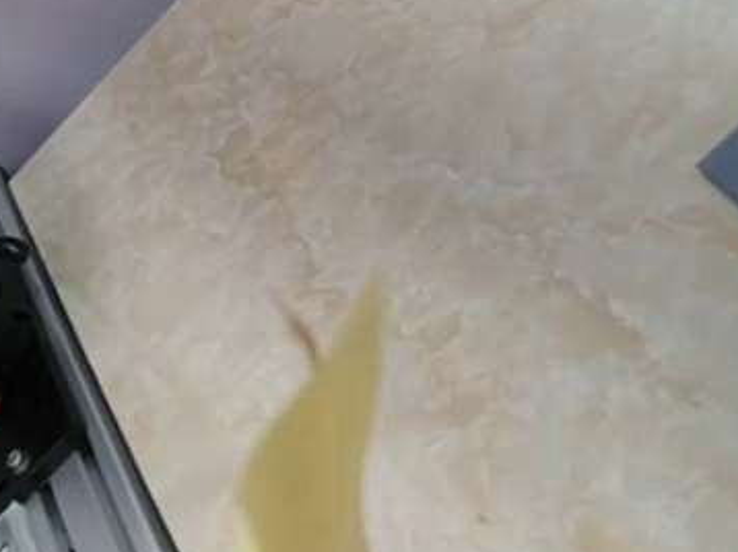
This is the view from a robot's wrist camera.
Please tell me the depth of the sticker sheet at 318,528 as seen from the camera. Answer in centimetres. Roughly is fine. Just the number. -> 39
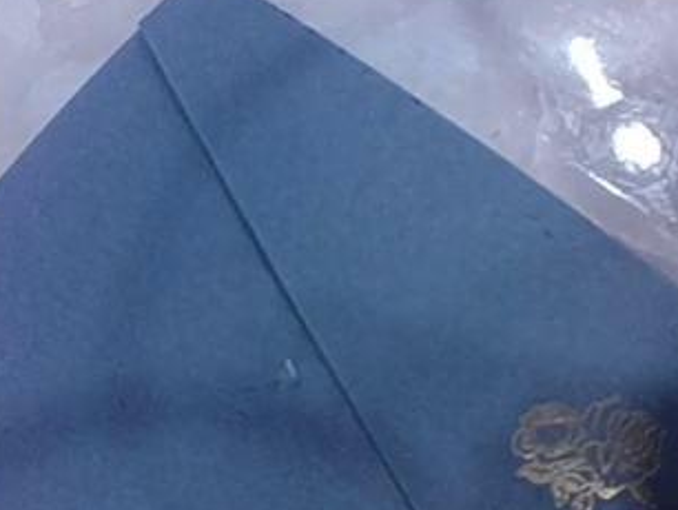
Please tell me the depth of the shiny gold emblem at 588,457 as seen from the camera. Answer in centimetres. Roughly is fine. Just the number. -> 11
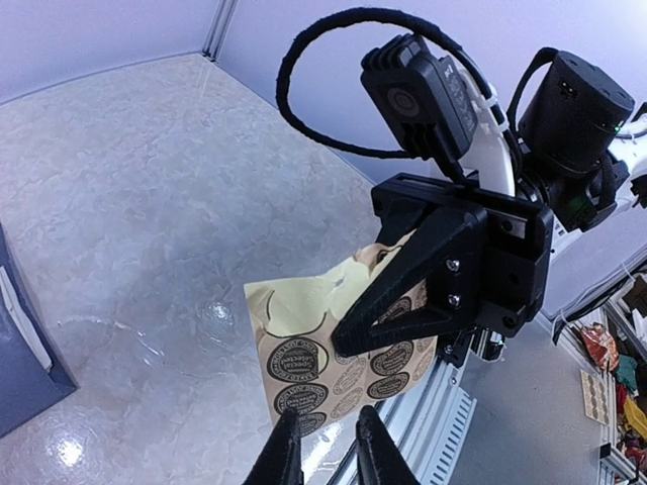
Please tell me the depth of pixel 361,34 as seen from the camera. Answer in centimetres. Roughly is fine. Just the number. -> 60
